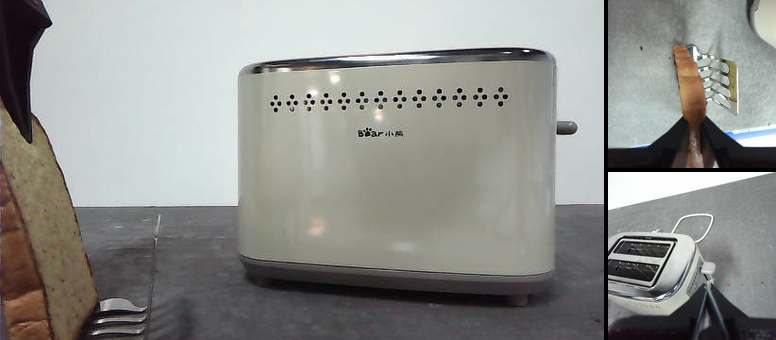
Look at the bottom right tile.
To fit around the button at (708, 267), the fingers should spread 2.8 cm.
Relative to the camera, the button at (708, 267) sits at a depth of 32.4 cm.
